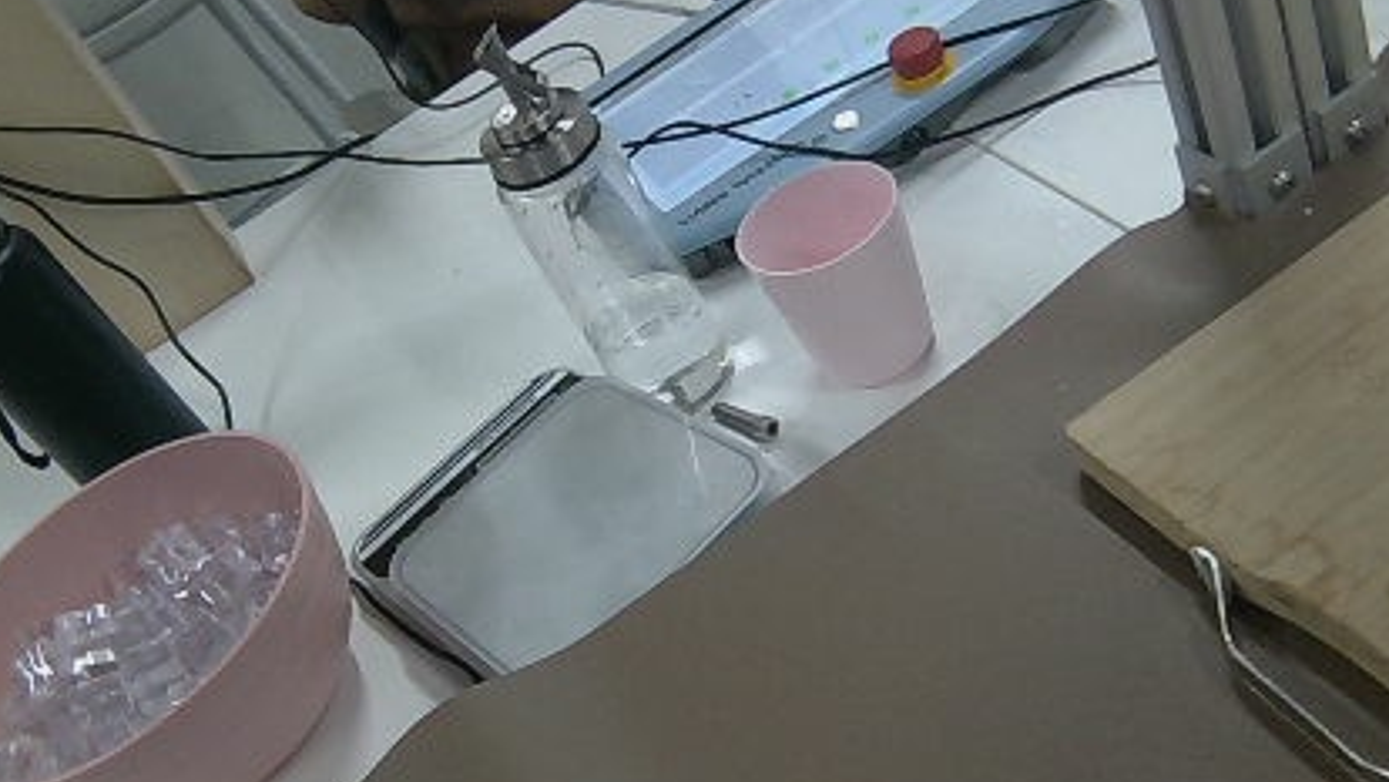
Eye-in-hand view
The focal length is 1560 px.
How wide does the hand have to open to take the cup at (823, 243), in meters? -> Something like 0.063 m.
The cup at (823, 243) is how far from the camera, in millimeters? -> It's 698 mm away.
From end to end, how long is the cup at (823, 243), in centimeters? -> My estimate is 9.9 cm.
